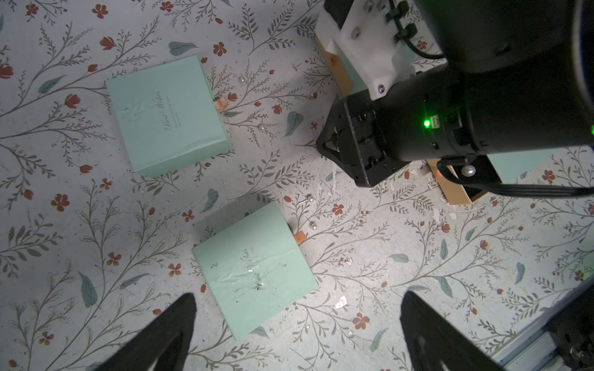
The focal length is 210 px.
Relative to my fingertips, how far to the side is the box near x=170, y=121? Tell me briefly.
Maybe 4.9 inches to the left.
how much further does the gripper need to advance to be level with the box near x=170, y=121
Tell me briefly.
5.8 inches more.
In the gripper frame, where vertically is the box near x=170, y=121 compared with the gripper's line of pointing? Tell me briefly.
Offset is 1.9 inches up.
